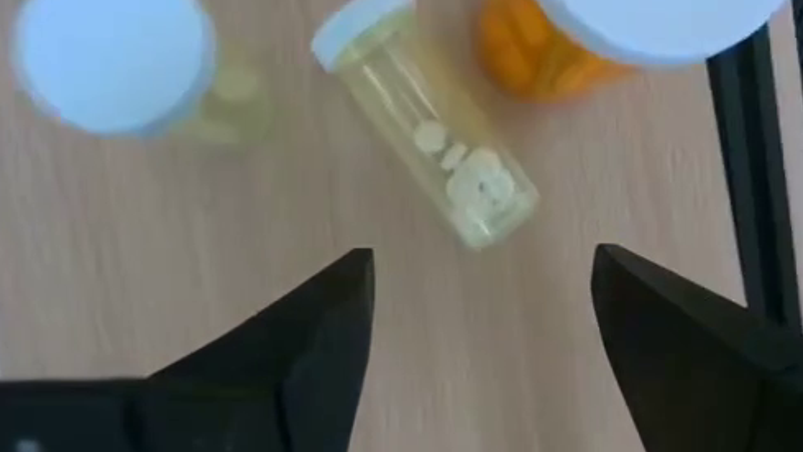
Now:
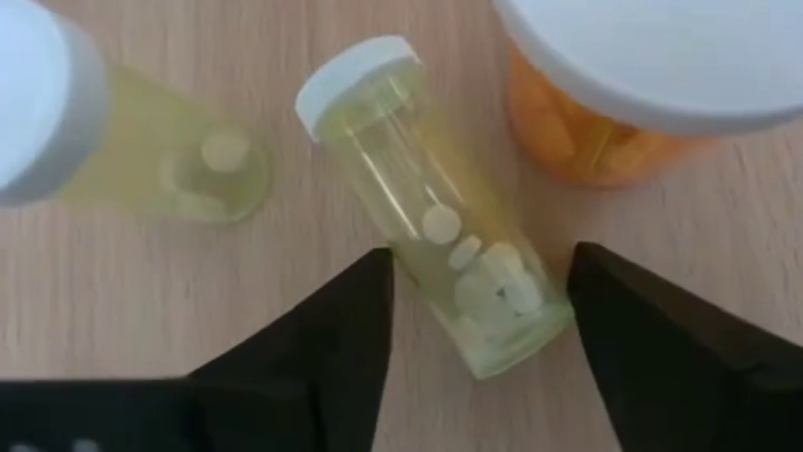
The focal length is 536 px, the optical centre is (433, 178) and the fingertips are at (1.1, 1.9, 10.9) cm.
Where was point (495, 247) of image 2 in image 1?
[477, 151]
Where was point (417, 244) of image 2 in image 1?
[416, 152]
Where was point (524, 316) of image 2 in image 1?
[502, 202]
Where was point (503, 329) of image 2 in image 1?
[487, 213]
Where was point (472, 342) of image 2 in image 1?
[464, 223]
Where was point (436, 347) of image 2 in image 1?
[426, 236]
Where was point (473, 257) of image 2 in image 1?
[460, 160]
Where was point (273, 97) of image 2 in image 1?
[266, 31]
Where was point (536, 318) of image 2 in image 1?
[512, 203]
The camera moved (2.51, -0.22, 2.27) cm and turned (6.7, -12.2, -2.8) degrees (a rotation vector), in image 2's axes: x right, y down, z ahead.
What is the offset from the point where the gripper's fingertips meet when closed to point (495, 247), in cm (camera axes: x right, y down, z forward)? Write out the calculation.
Match in image 1: (477, 151)
Lens distortion: small
With the camera's turn undone = (477, 151) rotated by (-6.7, 12.2, 2.8) degrees = (596, 219)
Disparity in x = 596 - 495 = 101 px
Pixels from centre = 596 - 433 = 163 px
Depth = (focal length · move right - pixels from centre · move ahead) / disparity = (536 · 2.51 - 163 · 2.27) / 101 = (1345.36 - 370.01) / 101 = 975.35 / 101 = 9.7 cm
Right of the camera = (x - centre x) · depth / focal length = (495 - 433) · 9.7 / 536 = 1.1 cm
Down from the camera = (y - centre y) · depth / focal length = (247 - 178) · 9.7 / 536 = 1.2 cm
Offset = (right, down, depth) - fingertips = (1.1, 1.2, 9.7) - (1.1, 1.9, 10.9) = (0.0, -0.7, -1.2) cm
Would closing now pinch that exact spot? yes
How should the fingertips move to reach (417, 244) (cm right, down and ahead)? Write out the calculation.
Match in image 1: (416, 152)
Lens distortion: small
With the camera's turn undone = (416, 152) rotated by (-6.7, 12.2, 2.8) degrees = (531, 217)
Disparity in x = 531 - 417 = 114 px
Pixels from centre = 531 - 433 = 98 px
Depth = (focal length · move right - pixels from centre · move ahead) / disparity = (536 · 2.51 - 98 · 2.27) / 114 = (1345.36 - 222.46) / 114 = 1122.9 / 114 = 9.9 cm
Right of the camera = (x - centre x) · depth / focal length = (417 - 433) · 9.9 / 536 = -0.3 cm
Down from the camera = (y - centre y) · depth / focal length = (244 - 178) · 9.9 / 536 = 1.2 cm
Offset = (right, down, depth) - fingertips = (-0.3, 1.2, 9.9) - (1.1, 1.9, 10.9) = (-1.4, -0.7, -1.0) cm
Would closing now pinch that exact spot? yes
